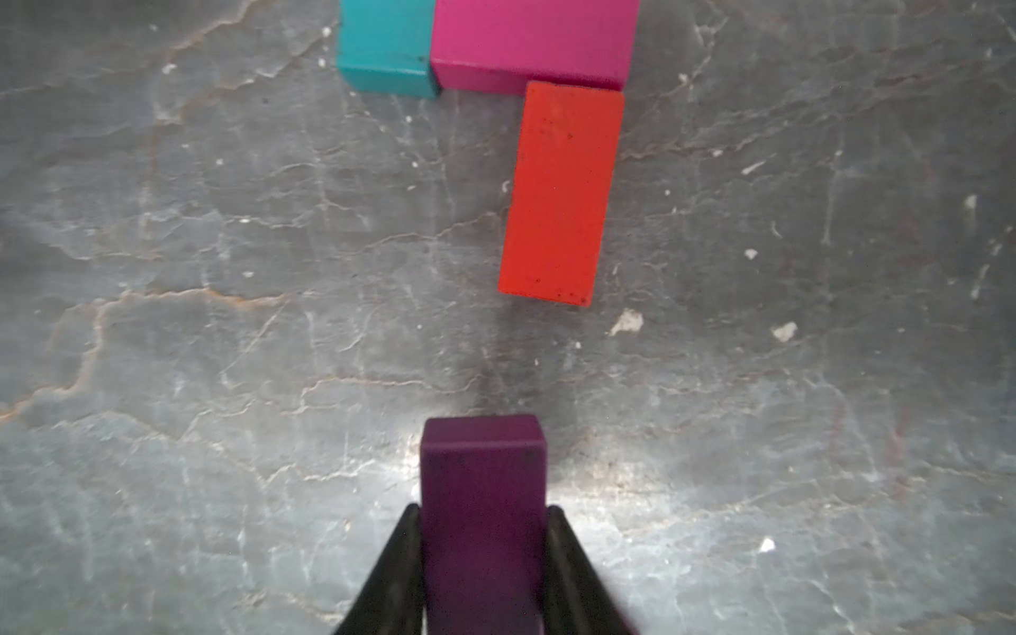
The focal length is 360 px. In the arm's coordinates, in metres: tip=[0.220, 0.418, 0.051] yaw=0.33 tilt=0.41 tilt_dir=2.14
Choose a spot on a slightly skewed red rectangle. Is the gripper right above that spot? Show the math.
Slightly skewed red rectangle: pixel (558, 192)
Where the gripper would land: (495, 521)
Gap right in the picture ~ 0.017 m
Gap up in the picture ~ 0.085 m
Picture right, in the arm's axes = (cos(yaw), sin(yaw)) = (cos(0.33), sin(0.33)) = (0.946, 0.324)
Picture up, in the arm's axes = (-sin(yaw), cos(yaw)) = (-0.324, 0.946)
Move = gap right * picture right + gap up * picture up = 0.017 * (0.946, 0.324) + 0.085 * (-0.324, 0.946) = (-0.011, 0.086) m
New position = tip + move = (0.220, 0.418) + (-0.011, 0.086) = (0.209, 0.504) m
Distance to move = sqrt((-0.011)**2 + 0.086**2) = 0.087 m
Lined up (within 0.02 m)? 0.087 >= 0.02, so no
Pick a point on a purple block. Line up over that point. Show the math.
Purple block: pixel (484, 484)
Where the gripper would land: (495, 521)
Gap right in the picture ~ 0.000 m
Gap up in the picture ~ 0.017 m
Picture right, in the arm's axes = (cos(yaw), sin(yaw)) = (cos(0.33), sin(0.33)) = (0.946, 0.324)
Picture up, in the arm's axes = (-sin(yaw), cos(yaw)) = (-0.324, 0.946)
Move = gap right * picture right + gap up * picture up = 0.000 * (0.946, 0.324) + 0.017 * (-0.324, 0.946) = (-0.006, 0.016) m
New position = tip + move = (0.220, 0.418) + (-0.006, 0.016) = (0.214, 0.434) m
Distance to move = sqrt((-0.006)**2 + 0.016**2) = 0.017 m
Lined up before the move (within 0.02 m)? 0.017 < 0.02, so yes
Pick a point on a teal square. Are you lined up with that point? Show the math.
Teal square: pixel (384, 48)
Where the gripper would land: (495, 521)
Gap right in the picture ~ -0.037 m
Gap up in the picture ~ 0.127 m
Picture right, in the arm's axes = (cos(yaw), sin(yaw)) = (cos(0.33), sin(0.33)) = (0.946, 0.324)
Picture up, in the arm's axes = (-sin(yaw), cos(yaw)) = (-0.324, 0.946)
Move = gap right * picture right + gap up * picture up = -0.037 * (0.946, 0.324) + 0.127 * (-0.324, 0.946) = (-0.076, 0.108) m
New position = tip + move = (0.220, 0.418) + (-0.076, 0.108) = (0.144, 0.526) m
Distance to move = sqrt((-0.076)**2 + 0.108**2) = 0.132 m
Lined up (within 0.02 m)? 0.132 >= 0.02, so no
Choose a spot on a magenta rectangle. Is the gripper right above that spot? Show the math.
Magenta rectangle: pixel (533, 38)
Where the gripper would land: (495, 521)
Gap right in the picture ~ 0.009 m
Gap up in the picture ~ 0.127 m
Picture right, in the arm's axes = (cos(yaw), sin(yaw)) = (cos(0.33), sin(0.33)) = (0.946, 0.324)
Picture up, in the arm's axes = (-sin(yaw), cos(yaw)) = (-0.324, 0.946)
Move = gap right * picture right + gap up * picture up = 0.009 * (0.946, 0.324) + 0.127 * (-0.324, 0.946) = (-0.033, 0.123) m
New position = tip + move = (0.220, 0.418) + (-0.033, 0.123) = (0.187, 0.541) m
Distance to move = sqrt((-0.033)**2 + 0.123**2) = 0.127 m
Lined up (within 0.02 m)? 0.127 >= 0.02, so no
